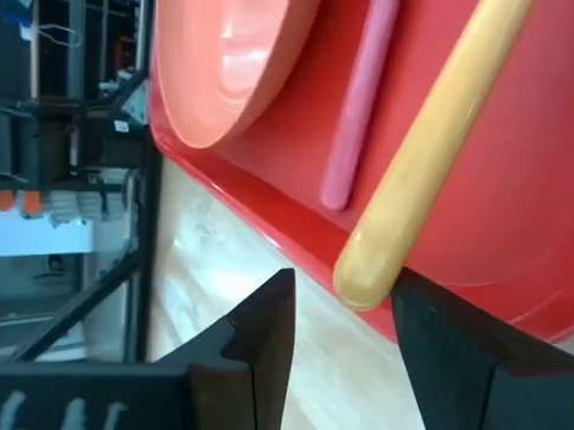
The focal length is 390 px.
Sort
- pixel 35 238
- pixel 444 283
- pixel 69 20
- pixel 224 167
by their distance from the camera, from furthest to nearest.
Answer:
pixel 35 238, pixel 69 20, pixel 224 167, pixel 444 283

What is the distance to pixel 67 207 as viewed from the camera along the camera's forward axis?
7.505 ft

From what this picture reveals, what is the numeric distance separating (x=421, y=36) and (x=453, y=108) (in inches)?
2.87

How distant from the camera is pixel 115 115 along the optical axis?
1.445ft

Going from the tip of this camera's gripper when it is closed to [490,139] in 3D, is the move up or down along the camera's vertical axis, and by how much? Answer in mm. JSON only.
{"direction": "up", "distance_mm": 44}

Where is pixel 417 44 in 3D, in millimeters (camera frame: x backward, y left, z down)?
(-149, -51, -67)

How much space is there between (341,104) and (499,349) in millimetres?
149

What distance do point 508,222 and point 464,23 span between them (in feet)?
0.23

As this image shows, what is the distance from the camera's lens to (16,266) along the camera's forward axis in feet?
15.05

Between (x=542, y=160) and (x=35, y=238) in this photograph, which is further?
(x=35, y=238)

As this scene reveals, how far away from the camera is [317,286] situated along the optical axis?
0.695 feet

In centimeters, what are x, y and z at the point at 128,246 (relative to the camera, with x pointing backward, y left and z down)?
(-49.8, 20.0, 4.0)

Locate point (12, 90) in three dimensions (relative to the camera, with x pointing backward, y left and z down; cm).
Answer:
(-325.1, 224.8, -102.5)

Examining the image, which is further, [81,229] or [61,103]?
[81,229]

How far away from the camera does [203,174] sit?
293 mm

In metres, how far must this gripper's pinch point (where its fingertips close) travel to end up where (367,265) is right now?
0.02

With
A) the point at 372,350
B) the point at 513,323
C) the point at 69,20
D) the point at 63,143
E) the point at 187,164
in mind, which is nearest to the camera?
the point at 513,323

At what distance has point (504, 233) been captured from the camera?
0.400ft

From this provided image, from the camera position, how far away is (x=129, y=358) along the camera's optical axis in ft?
1.82

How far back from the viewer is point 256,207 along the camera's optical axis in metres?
0.23

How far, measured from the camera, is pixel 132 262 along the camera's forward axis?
1.613 ft

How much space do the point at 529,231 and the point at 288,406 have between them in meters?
0.18

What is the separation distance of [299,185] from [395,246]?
131 millimetres

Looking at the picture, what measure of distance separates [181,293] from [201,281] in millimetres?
66

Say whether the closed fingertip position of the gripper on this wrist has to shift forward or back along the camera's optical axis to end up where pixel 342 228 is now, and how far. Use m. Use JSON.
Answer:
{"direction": "forward", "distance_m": 0.081}

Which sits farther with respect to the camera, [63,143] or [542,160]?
[63,143]

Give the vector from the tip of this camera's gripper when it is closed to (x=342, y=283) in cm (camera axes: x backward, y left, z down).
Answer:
(1.0, 0.1, -0.2)
